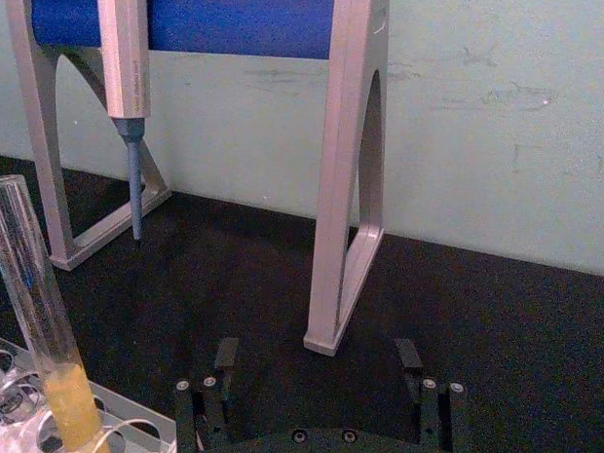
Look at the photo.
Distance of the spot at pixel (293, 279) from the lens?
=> About 367 mm
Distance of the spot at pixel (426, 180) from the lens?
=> About 377 mm
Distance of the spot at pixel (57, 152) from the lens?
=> About 350 mm
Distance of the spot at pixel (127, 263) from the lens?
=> About 392 mm
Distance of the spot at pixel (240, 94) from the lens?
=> About 409 mm
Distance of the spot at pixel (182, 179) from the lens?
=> About 505 mm
